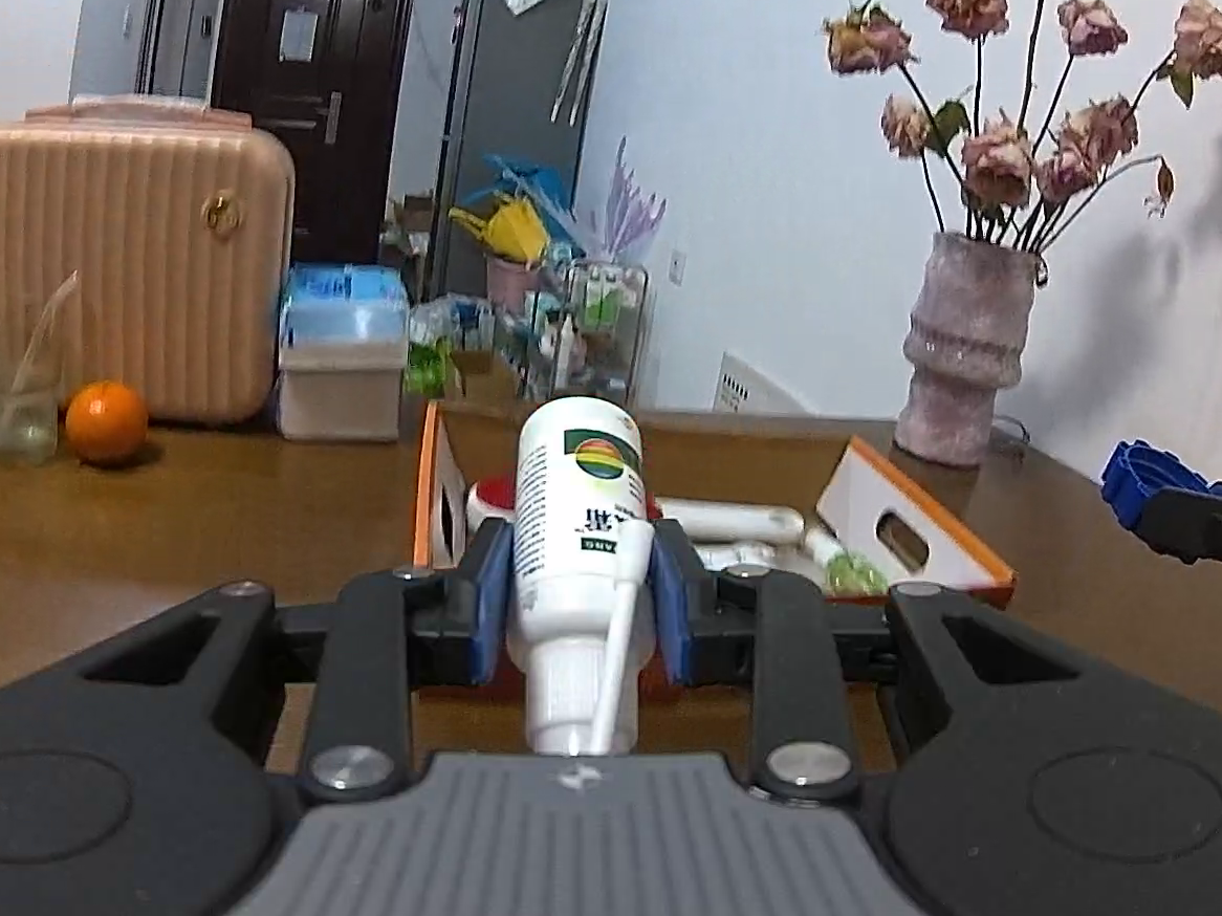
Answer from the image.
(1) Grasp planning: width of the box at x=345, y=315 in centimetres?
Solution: About 10.0 centimeters.
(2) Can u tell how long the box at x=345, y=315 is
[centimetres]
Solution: About 14.2 centimeters.
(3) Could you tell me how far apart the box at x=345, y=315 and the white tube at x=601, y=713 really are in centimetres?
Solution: About 51.1 centimeters.
